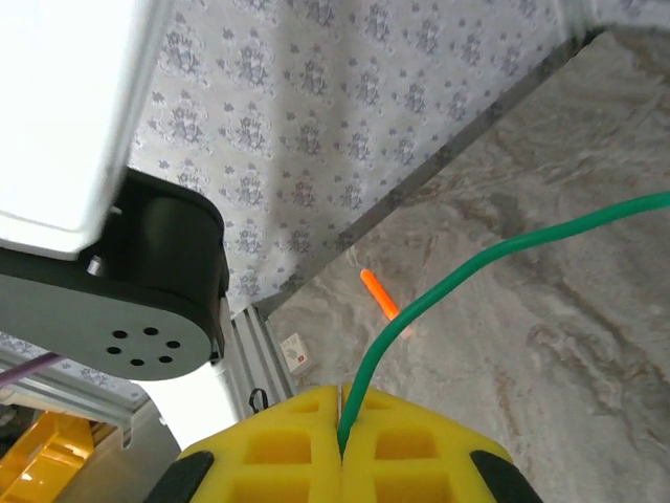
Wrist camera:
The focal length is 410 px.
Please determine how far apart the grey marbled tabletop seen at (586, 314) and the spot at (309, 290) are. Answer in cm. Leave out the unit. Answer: 38.9
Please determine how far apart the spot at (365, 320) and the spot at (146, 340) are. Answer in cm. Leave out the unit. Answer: 39.8
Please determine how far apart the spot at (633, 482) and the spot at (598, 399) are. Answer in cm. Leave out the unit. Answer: 6.6
